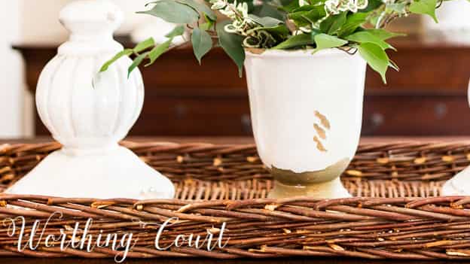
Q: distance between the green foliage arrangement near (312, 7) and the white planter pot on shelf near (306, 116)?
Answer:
Approx. 10.8 centimeters.
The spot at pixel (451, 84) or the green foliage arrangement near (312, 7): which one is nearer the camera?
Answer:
The green foliage arrangement near (312, 7).
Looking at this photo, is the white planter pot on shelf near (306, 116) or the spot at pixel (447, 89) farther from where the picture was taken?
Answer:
The spot at pixel (447, 89).
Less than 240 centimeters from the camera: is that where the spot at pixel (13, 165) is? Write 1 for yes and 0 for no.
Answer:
1
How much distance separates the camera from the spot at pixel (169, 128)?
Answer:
Approx. 228.6 centimeters.
